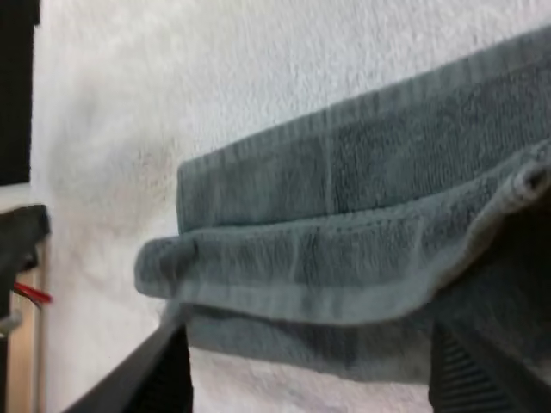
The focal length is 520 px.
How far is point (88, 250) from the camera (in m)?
0.50
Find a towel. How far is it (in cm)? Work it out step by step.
Location: (328, 224)
Edge pixels: (326, 110), (426, 381)
Apparent span = sqrt((426 - 326)^2 + (381 - 110)^2) = 289 px
Real span ≈ 14.7 cm
Distance from the camera = focal length * real span / apparent span = 520 * 14.7 / 289 = 26.4 cm
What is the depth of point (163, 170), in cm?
40.6
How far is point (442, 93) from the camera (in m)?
0.24
